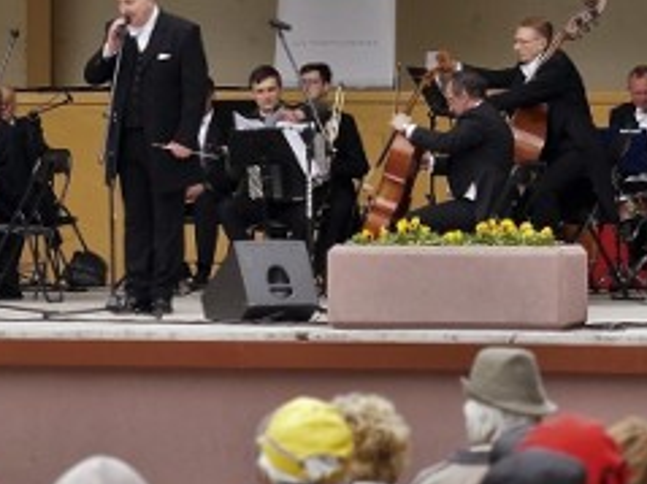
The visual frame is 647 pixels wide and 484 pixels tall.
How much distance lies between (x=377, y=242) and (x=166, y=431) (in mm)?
1595

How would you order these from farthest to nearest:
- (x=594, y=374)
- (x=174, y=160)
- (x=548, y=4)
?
(x=548, y=4)
(x=174, y=160)
(x=594, y=374)

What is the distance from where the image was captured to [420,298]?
19.9 metres

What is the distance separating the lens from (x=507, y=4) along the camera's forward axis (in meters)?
34.6

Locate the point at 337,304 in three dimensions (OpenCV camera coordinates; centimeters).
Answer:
(5, 25, 2008)

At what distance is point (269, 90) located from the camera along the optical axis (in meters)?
28.2

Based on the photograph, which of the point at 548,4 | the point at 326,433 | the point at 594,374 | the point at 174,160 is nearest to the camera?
the point at 326,433

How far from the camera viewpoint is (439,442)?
18983 mm

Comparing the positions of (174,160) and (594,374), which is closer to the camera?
(594,374)

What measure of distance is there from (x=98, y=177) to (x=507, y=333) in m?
14.0

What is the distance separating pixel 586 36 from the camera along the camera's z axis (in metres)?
34.2

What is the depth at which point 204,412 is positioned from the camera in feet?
63.5

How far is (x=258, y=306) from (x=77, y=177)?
478 inches

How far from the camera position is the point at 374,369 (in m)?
19.2

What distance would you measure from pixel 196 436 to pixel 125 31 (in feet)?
13.1

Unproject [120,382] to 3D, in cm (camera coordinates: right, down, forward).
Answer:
(-78, 54, 1949)

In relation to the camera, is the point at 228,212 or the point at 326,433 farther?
the point at 228,212

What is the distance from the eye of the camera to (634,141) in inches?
1103

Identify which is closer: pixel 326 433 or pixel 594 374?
pixel 326 433

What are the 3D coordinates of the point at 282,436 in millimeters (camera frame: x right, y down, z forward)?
(-91, 438, 11376)

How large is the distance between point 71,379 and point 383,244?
1.51 meters

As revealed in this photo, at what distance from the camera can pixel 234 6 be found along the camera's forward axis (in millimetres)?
35203

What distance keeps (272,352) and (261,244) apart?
2230 mm
